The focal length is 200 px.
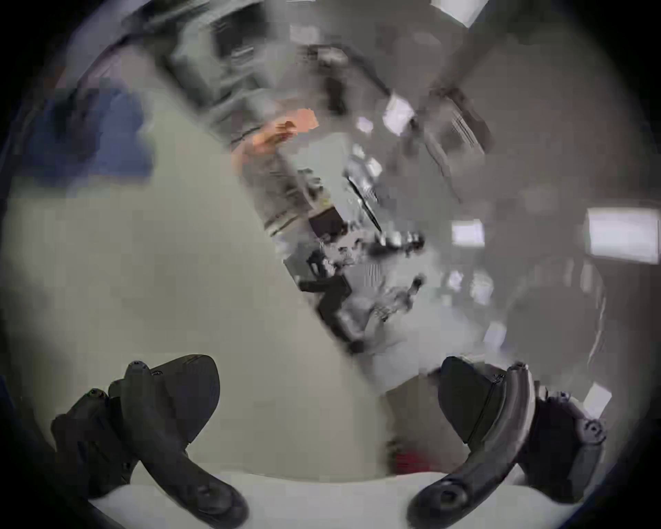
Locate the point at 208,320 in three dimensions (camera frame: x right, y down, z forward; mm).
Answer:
(-266, 122, 360)

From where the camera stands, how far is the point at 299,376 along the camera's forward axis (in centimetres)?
52.0

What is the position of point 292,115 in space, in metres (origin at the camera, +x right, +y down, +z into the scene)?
(-1.417, -5.476, 5.722)

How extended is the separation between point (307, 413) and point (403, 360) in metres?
2.823

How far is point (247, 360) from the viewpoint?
391 mm

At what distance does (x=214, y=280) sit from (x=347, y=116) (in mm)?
8400

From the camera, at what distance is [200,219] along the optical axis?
1.746 ft

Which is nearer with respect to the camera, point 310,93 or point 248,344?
point 248,344

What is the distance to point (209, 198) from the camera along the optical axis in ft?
2.154

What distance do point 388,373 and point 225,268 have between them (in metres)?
2.940

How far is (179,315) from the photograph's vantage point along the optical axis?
0.964ft

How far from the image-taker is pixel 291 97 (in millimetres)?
5499

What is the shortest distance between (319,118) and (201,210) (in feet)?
24.548

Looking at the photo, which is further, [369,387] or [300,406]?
[369,387]

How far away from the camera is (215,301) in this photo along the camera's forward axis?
420 millimetres

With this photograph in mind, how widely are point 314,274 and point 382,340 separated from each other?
6.137ft

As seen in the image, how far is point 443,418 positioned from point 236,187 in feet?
5.554

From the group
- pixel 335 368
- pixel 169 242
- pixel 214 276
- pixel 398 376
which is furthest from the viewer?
pixel 398 376

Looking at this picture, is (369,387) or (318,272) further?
(318,272)

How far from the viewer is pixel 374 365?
2.991 m

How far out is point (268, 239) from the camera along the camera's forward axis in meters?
1.123

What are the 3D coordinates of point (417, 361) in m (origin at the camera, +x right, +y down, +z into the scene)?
(1.281, 1.436, 2.500)

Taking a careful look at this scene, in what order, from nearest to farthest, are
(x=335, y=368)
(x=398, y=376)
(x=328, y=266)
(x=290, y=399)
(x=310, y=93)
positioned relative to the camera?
1. (x=290, y=399)
2. (x=335, y=368)
3. (x=398, y=376)
4. (x=328, y=266)
5. (x=310, y=93)
